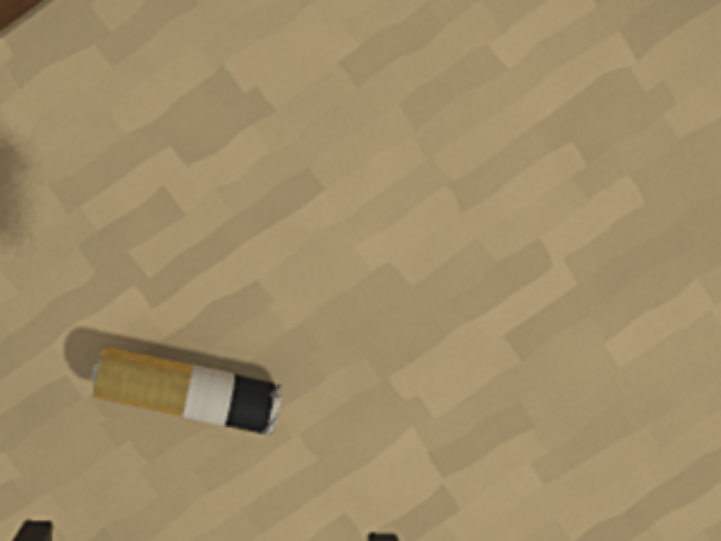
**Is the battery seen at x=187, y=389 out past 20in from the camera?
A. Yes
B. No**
B

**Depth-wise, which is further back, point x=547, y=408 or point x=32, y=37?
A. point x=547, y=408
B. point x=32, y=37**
A

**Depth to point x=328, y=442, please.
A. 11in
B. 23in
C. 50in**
A

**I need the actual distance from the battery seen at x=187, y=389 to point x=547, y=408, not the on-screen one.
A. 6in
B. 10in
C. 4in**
C

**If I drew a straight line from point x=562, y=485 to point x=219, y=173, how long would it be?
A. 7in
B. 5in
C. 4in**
B

